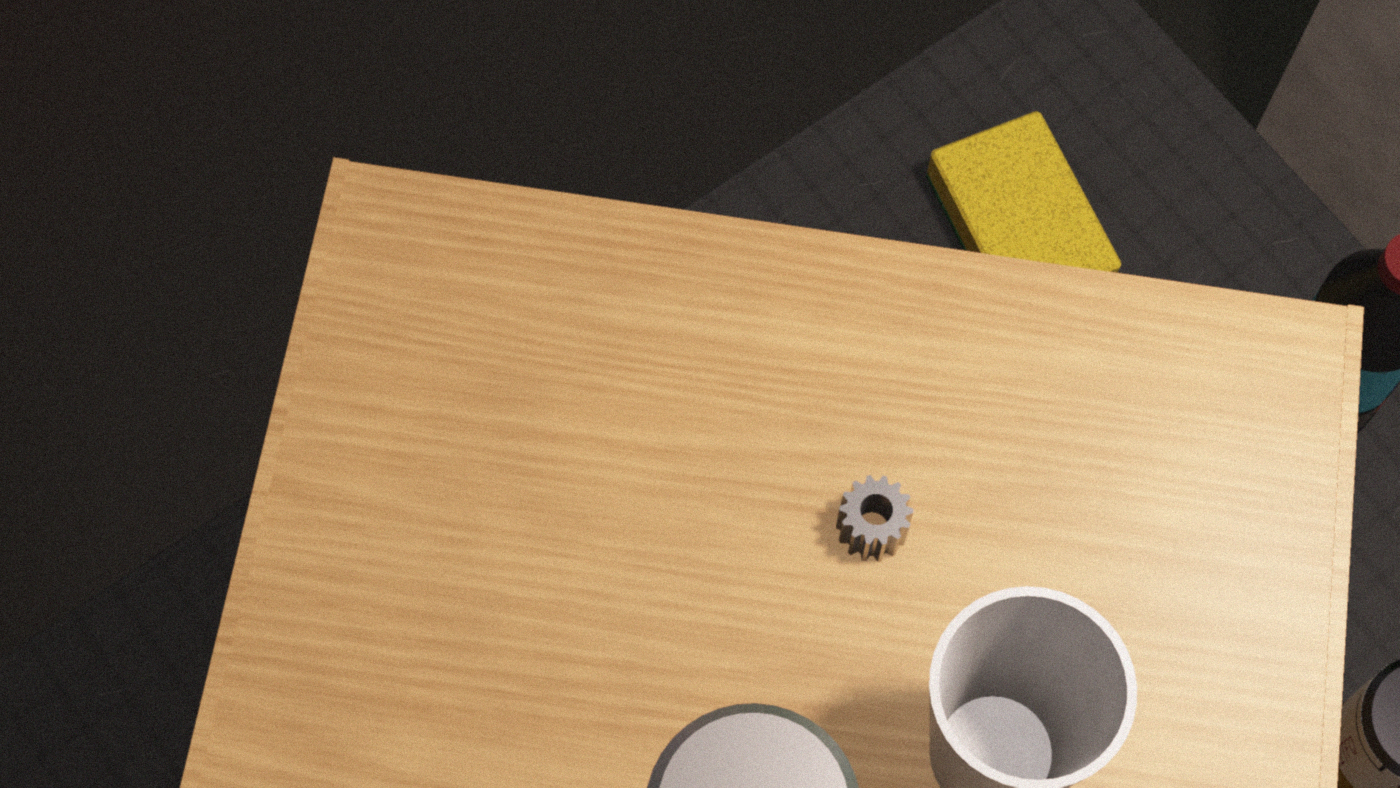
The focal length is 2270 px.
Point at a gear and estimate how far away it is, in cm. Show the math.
Location: (880, 504)
Endpoints: (864, 561), (883, 476)
Size in the image = sqrt((883 - 864)^2 + (561 - 476)^2) = 87 px
True size ≈ 3.2 cm
Depth = focal length * true size / size in the image = 2270 * 3.2 / 87 = 83.5 cm
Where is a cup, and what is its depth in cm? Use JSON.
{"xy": [1028, 692], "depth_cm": 80.5}
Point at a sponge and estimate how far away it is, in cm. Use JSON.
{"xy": [1018, 197], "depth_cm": 132.0}
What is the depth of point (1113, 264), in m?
1.30
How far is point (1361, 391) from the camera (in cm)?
122.3
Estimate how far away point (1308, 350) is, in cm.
87.2
